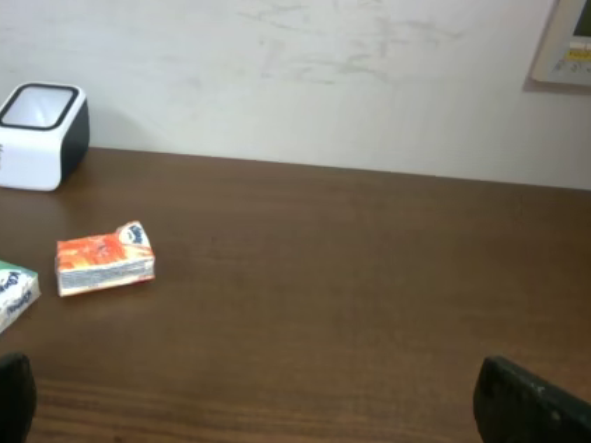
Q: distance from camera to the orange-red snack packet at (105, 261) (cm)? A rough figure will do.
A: ~36 cm
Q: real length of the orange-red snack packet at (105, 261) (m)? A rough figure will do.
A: ~0.07 m
